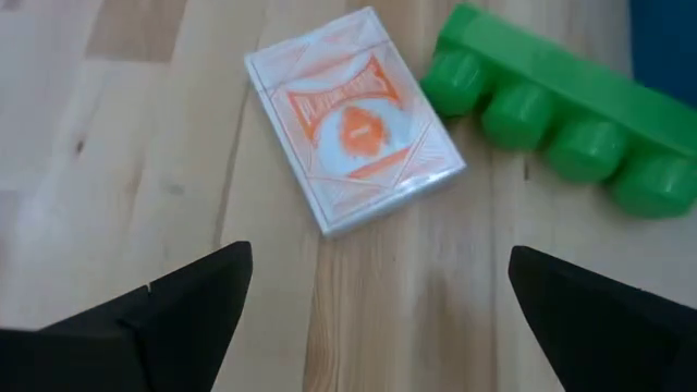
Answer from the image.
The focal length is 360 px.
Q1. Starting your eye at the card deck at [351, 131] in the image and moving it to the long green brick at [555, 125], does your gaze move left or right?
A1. right

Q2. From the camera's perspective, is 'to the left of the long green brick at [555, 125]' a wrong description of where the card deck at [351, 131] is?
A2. no

